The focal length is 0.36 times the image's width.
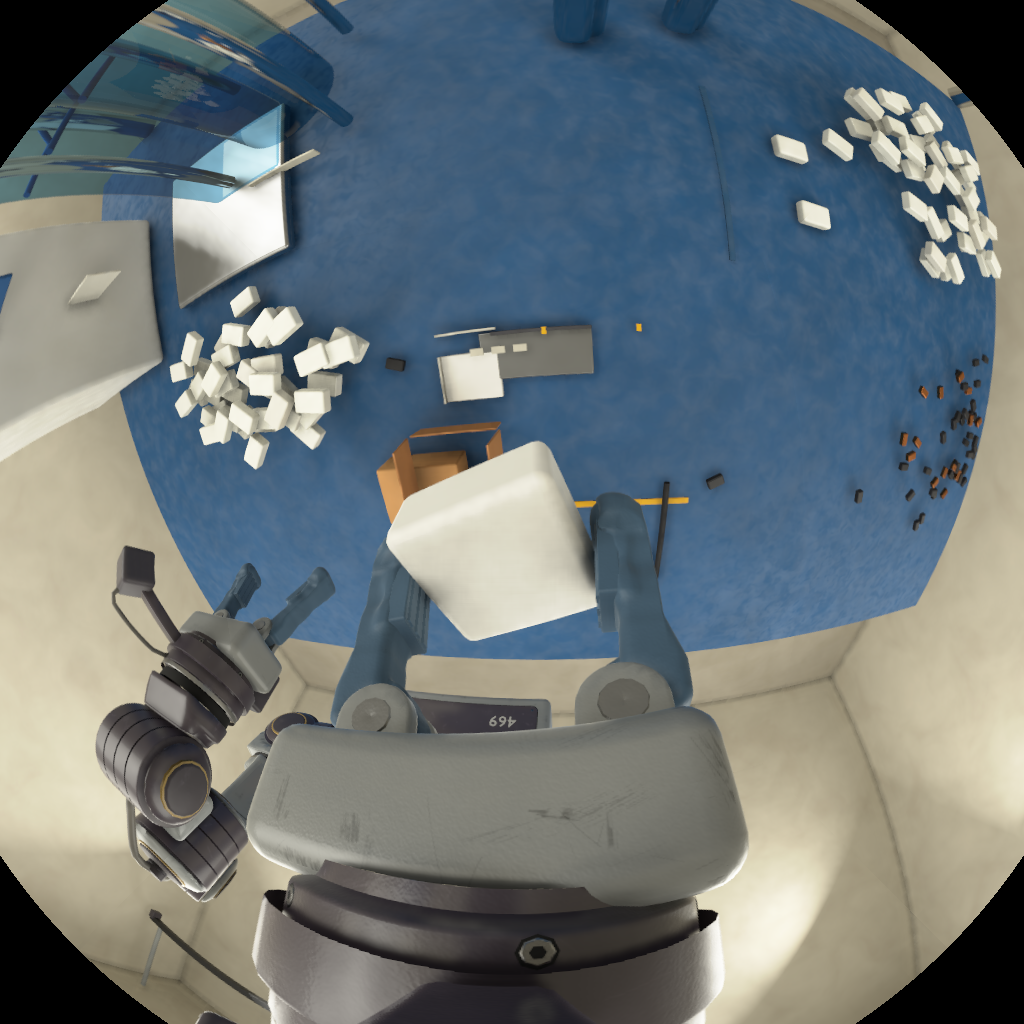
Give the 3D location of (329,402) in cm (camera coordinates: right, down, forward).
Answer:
(-29.6, -17.7, 53.5)

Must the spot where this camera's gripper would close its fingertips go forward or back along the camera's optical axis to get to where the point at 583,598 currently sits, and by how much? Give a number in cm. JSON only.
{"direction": "back", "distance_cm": 1.7}

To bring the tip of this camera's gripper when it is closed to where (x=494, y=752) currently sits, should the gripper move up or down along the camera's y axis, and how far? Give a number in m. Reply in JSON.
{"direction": "down", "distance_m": 0.022}

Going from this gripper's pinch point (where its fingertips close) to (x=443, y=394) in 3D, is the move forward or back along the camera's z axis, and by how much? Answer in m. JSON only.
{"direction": "forward", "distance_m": 0.468}

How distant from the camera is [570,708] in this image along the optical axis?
2341 mm

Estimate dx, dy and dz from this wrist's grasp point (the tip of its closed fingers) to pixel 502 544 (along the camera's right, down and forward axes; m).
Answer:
(-0.001, -0.001, -0.028)

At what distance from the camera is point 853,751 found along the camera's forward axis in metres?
1.44

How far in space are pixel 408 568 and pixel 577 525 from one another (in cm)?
4.9

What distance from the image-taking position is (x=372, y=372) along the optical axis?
1.962 feet

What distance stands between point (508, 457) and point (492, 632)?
5.6 cm

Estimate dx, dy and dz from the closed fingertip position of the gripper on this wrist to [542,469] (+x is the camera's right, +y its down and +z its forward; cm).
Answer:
(0.9, -2.0, -3.5)

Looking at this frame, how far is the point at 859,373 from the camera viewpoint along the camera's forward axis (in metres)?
0.47

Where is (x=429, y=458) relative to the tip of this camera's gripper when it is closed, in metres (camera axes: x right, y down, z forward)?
(-0.143, -0.103, 0.512)

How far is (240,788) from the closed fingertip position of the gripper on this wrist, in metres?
0.48

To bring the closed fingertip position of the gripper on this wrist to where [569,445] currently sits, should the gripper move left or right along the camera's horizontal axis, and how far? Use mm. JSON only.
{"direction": "right", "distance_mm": 101}

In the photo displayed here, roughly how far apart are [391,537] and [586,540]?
55 mm

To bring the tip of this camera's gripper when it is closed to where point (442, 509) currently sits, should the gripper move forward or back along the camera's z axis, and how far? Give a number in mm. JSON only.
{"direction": "back", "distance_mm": 29}

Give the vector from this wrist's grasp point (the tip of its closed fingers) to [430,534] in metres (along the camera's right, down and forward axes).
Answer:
(-0.020, -0.004, -0.028)

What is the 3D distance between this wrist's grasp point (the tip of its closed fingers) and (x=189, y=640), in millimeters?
207

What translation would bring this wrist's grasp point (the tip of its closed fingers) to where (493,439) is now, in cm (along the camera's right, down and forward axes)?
(-2.5, -11.2, 39.7)
